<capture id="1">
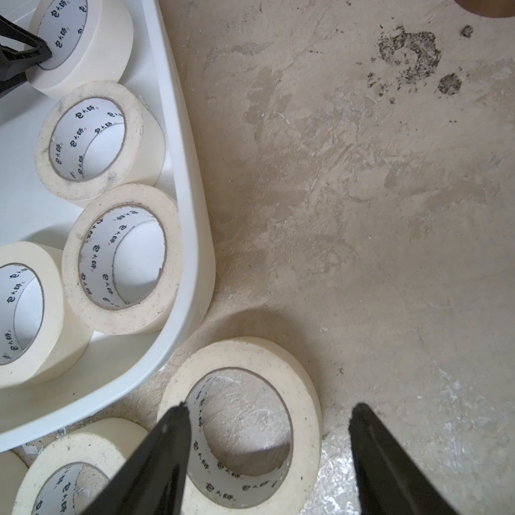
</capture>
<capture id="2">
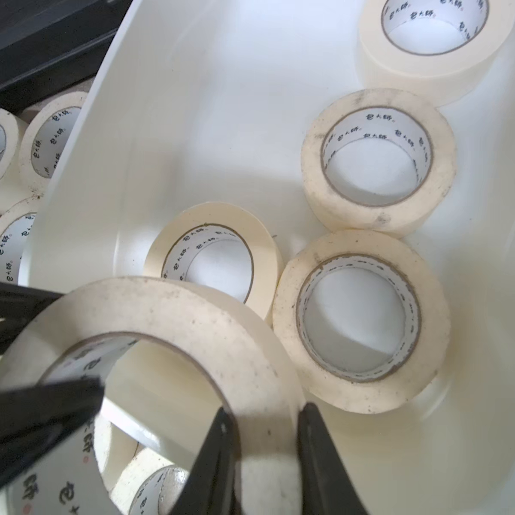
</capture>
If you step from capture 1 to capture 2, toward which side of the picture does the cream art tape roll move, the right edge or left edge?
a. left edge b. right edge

b

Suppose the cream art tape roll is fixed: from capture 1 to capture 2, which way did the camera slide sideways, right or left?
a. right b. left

b

